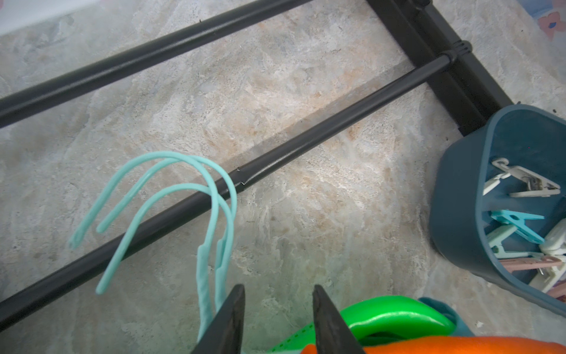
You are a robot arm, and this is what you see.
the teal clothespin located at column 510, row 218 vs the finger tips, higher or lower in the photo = higher
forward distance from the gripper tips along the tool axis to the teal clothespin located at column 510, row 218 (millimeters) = 119
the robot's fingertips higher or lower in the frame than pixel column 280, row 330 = higher
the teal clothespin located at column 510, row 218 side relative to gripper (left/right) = right
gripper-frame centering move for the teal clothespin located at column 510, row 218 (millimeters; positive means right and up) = 262, -48
